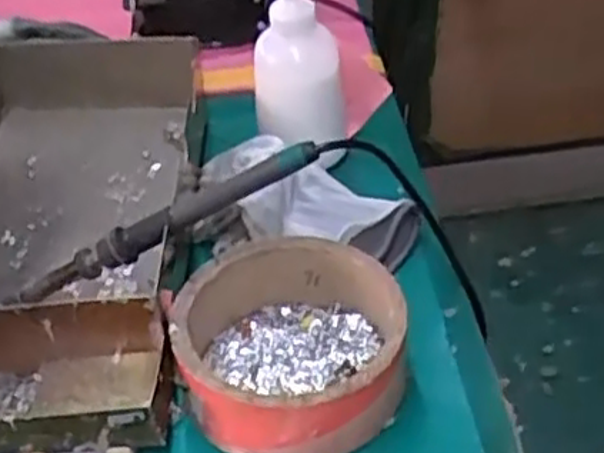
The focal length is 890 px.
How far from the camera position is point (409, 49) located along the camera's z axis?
3.759 feet

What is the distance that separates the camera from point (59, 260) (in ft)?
1.834

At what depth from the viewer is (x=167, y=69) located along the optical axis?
66.2 centimetres

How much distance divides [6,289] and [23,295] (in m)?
0.023

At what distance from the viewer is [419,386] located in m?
0.492

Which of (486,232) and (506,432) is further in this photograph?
(486,232)

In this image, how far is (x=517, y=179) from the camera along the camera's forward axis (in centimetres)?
144.7

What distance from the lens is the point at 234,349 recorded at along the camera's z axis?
20.06 inches

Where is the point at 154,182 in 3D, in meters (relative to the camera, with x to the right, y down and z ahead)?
(-0.104, -0.031, 0.629)

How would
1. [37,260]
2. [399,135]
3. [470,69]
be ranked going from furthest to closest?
[470,69] → [399,135] → [37,260]

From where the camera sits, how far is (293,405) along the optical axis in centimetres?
42.4

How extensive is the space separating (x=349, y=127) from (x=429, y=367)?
0.755ft

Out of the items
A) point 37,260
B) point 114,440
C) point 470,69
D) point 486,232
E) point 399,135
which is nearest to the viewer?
point 114,440

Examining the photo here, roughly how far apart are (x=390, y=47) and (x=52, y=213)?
25.41 inches

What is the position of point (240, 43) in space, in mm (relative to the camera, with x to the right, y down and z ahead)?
(-51, -151, 744)

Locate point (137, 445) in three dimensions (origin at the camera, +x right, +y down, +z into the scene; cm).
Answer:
(-8.5, 11.3, 45.3)

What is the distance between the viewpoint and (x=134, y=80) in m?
0.671

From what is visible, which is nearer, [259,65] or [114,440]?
[114,440]

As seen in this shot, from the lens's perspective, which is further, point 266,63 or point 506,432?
point 266,63

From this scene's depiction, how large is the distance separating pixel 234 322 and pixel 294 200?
104 mm

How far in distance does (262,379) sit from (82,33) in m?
0.329

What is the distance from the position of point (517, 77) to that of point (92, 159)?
0.800 meters

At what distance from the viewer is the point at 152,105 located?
676mm
